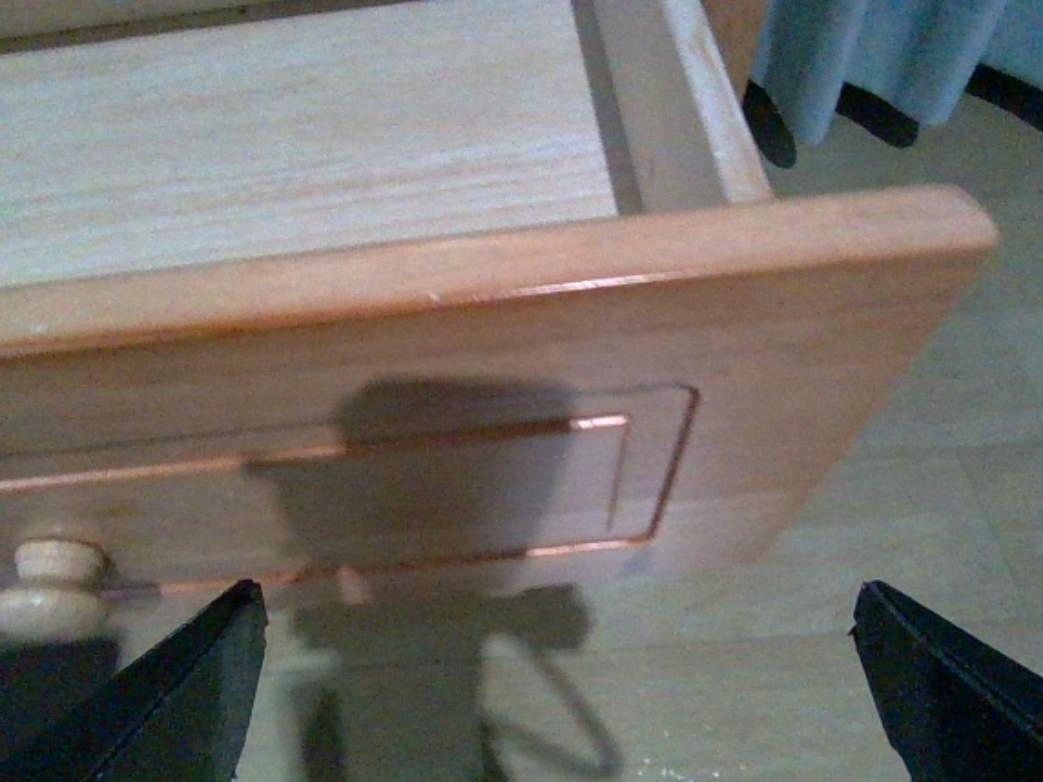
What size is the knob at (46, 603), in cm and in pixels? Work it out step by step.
Physical span: about 2.2 cm
Endpoints: (46, 540), (46, 638)
Span in the image = 638 - 540 = 98 px
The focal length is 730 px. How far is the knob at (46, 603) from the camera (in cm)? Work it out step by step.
Distance from the camera = focal length * physical span / span in the image = 730 * 2.2 / 98 = 16.4 cm
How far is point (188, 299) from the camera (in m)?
0.111
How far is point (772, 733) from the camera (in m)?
0.479
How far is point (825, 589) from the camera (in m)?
0.521
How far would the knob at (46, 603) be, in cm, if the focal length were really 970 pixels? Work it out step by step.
Distance from the camera = focal length * physical span / span in the image = 970 * 2.2 / 98 = 21.8 cm
